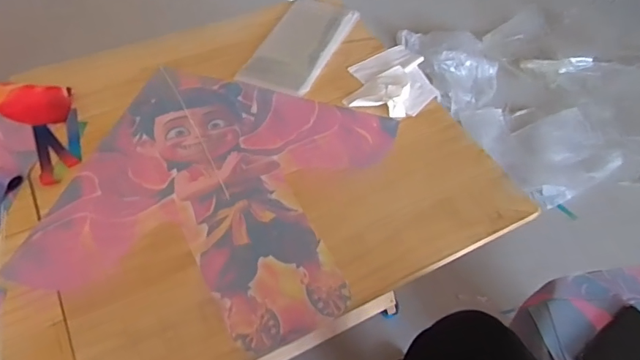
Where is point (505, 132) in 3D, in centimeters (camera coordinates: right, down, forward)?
(61.8, -15.4, 157.6)

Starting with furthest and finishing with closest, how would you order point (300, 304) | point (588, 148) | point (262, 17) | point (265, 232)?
point (588, 148) → point (262, 17) → point (265, 232) → point (300, 304)

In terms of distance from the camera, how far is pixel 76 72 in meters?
1.06

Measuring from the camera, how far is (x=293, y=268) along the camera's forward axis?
0.74 metres

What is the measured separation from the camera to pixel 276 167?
0.86 m

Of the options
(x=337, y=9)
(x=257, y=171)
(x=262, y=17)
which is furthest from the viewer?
(x=262, y=17)

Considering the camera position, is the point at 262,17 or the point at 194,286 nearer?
the point at 194,286

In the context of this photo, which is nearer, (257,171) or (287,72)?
(257,171)

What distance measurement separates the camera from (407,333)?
1181mm

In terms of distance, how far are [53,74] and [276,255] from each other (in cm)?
69.3

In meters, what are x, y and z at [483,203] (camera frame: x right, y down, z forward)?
(0.277, 0.040, 0.794)

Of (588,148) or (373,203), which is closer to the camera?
(373,203)

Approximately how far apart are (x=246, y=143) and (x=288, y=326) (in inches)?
14.52

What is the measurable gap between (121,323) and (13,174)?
34.8 cm

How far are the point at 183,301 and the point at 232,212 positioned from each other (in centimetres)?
16.9

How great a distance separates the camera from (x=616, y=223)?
139.9 centimetres

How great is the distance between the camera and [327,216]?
2.672ft

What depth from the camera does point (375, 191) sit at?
837 mm

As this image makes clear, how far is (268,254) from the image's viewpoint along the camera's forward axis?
0.75m

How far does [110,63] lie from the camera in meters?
1.11

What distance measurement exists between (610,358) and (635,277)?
16.0cm

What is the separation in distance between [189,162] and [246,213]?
15.9 cm

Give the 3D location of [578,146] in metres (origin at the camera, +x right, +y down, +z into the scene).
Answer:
(0.826, -0.103, 1.504)
